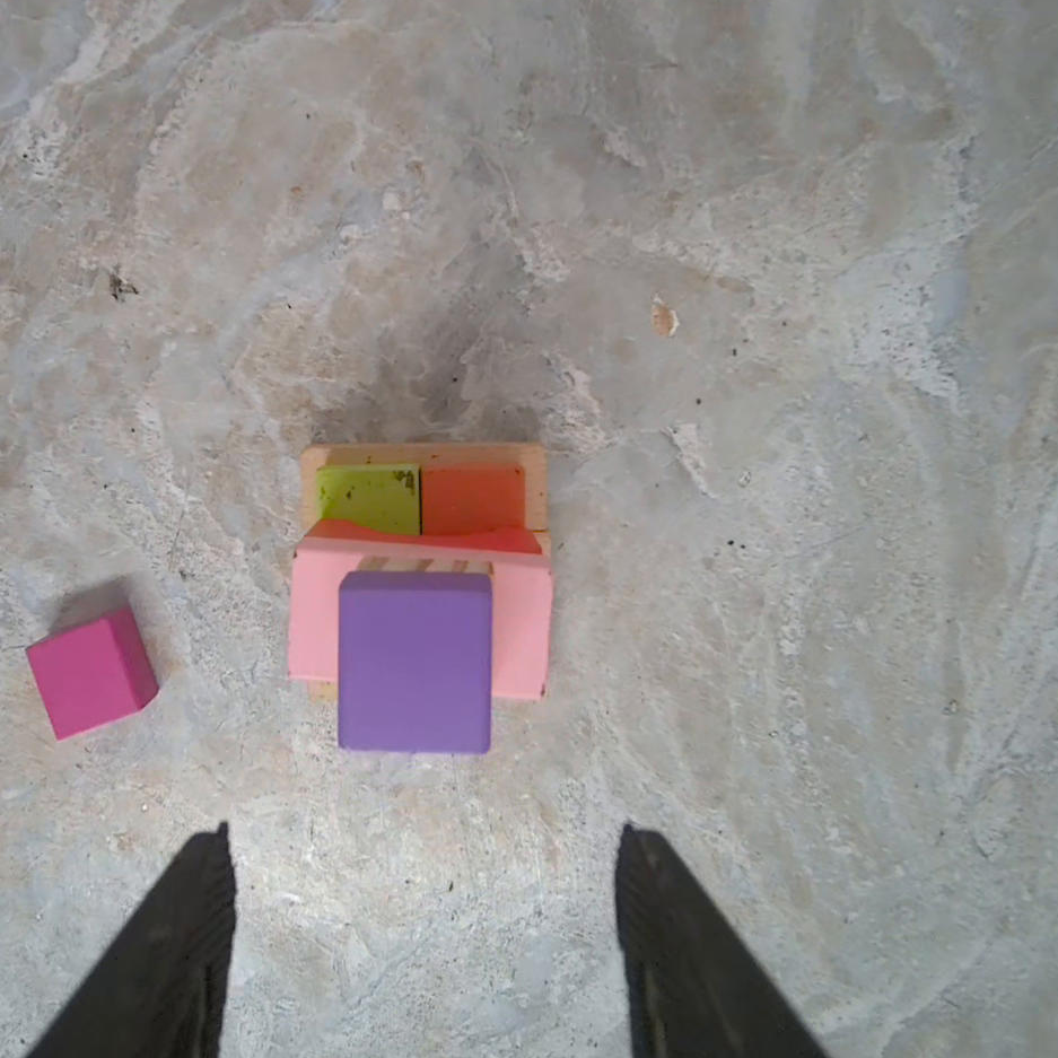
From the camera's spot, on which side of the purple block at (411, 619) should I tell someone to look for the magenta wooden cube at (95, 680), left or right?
left

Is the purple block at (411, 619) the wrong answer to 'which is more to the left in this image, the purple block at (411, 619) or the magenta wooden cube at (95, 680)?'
yes

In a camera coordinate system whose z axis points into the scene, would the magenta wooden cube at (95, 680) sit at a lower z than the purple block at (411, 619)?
no

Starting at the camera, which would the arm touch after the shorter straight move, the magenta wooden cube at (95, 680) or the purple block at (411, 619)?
the purple block

